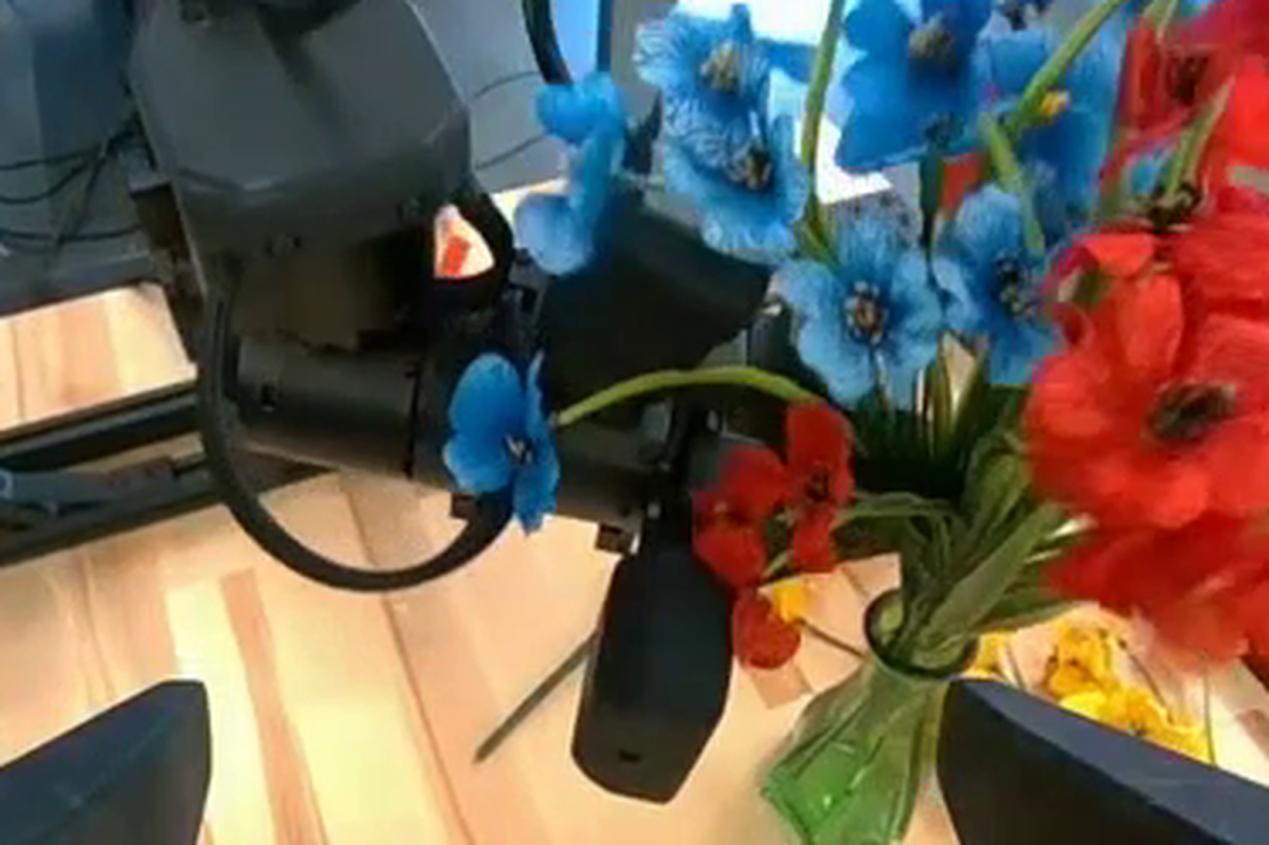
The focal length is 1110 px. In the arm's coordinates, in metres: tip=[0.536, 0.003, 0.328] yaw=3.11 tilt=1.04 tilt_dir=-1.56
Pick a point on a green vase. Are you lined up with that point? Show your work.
Green vase: at (860, 755)
Going straight down, the gripper lands: below the image
Gap right in the image ≈ 0.099 m
Gap up in the image ≈ 0.134 m
Image right, in the arm's axes = (cos(yaw), sin(yaw)) = (cos(3.11), sin(3.11)) = (-1.000, 0.032)
Image up, in the arm's axes = (-sin(yaw), cos(yaw)) = (-0.032, -1.000)
Move = gap right · image right + gap up · image up = 0.099 · (-1.000, 0.032) + 0.134 · (-0.032, -1.000) = (-0.103, -0.131) m
Target = tip + move = (0.536, 0.003) + (-0.103, -0.131) = (0.433, -0.128) m
Distance to move = √((-0.103)² + (-0.131)²) = 0.167 m
Lined up (within 0.02 m)? 0.167 ≥ 0.02, so no
